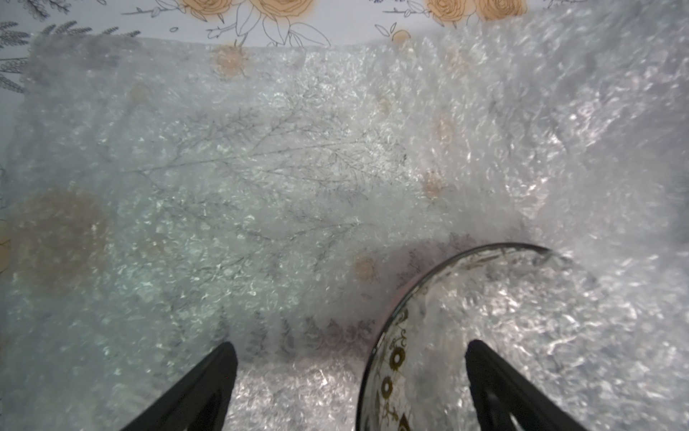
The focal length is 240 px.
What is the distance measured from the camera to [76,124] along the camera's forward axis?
121mm

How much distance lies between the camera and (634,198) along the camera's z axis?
176mm

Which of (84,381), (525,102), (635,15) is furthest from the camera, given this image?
(635,15)

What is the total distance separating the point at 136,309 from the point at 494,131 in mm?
227

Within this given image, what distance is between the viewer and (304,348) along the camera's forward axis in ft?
0.436

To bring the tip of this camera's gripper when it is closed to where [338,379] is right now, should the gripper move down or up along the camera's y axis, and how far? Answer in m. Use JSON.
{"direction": "down", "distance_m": 0.036}

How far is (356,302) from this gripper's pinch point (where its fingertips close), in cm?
4.4

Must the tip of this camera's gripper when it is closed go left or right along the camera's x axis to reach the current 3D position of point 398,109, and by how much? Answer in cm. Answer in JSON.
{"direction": "right", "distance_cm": 3.1}

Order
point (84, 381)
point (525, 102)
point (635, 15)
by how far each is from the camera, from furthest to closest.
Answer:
point (635, 15), point (525, 102), point (84, 381)

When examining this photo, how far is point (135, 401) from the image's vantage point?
11.9cm

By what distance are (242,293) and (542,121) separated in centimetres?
21.7

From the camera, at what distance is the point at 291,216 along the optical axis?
0.136m

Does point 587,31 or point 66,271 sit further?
point 587,31

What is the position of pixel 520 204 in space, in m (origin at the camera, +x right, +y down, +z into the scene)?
(0.113, -0.006, 0.160)

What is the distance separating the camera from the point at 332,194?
0.140m

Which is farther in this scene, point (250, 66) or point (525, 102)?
point (525, 102)

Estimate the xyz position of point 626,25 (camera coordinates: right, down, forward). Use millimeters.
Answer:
(211, -134, 184)

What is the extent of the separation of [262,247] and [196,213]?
38 millimetres

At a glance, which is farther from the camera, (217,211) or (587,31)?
(587,31)

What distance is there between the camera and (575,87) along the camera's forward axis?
0.566 ft

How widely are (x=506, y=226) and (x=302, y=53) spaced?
0.161 m

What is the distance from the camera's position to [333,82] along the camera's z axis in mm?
144

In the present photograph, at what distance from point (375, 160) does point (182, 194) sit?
4.23 inches

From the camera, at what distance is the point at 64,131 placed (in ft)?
0.394

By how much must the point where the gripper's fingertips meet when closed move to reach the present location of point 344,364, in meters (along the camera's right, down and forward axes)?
(-0.002, 0.029, 0.041)

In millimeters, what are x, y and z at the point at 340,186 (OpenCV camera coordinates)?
(-4, -15, 141)

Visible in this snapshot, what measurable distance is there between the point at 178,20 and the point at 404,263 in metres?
0.179
